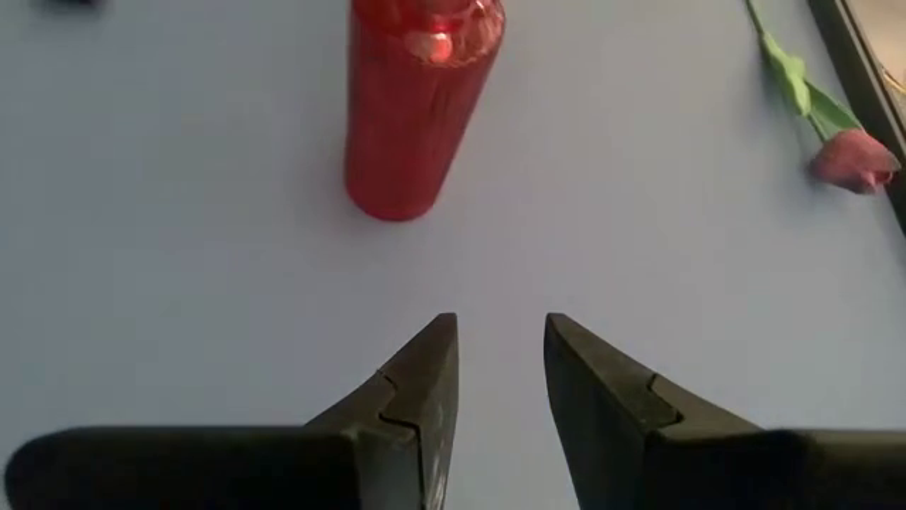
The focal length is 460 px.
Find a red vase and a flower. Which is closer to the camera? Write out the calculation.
Red vase: pixel (422, 41), depth: about 13.5 cm
Flower: pixel (854, 163), depth: about 30.9 cm
Comparison: 13.5 < 30.9
Closer to the camera: red vase
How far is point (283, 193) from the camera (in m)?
0.229
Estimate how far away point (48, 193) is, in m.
0.202
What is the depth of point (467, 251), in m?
0.243
